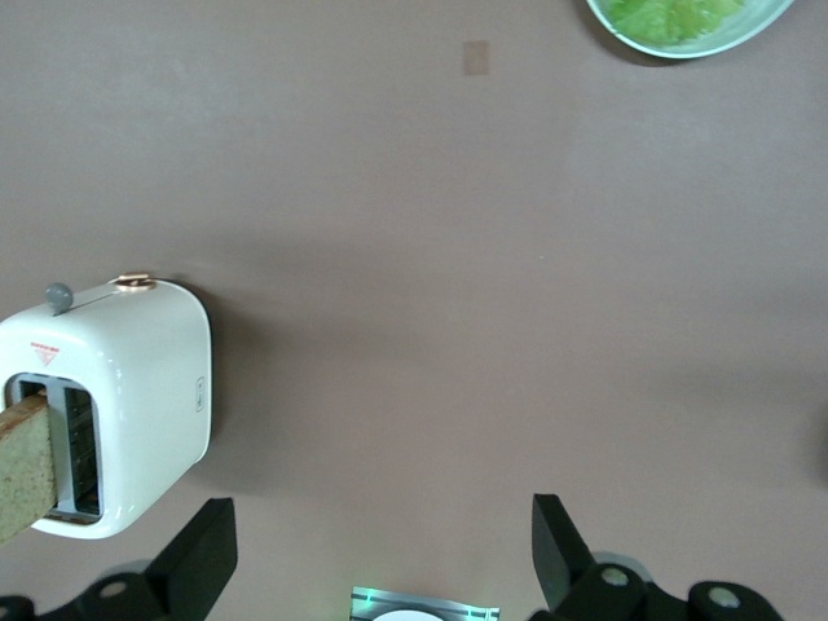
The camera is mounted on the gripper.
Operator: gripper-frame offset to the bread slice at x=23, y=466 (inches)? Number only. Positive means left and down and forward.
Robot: (+12.8, +3.5, +9.9)
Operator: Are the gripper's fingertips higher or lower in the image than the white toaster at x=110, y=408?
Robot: Lower
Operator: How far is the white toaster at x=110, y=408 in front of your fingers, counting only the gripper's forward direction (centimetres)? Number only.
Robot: 26.4
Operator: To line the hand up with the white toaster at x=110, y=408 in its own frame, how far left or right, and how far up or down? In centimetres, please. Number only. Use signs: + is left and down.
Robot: (+25.7, +4.1)
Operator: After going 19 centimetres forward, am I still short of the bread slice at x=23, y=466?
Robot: Yep
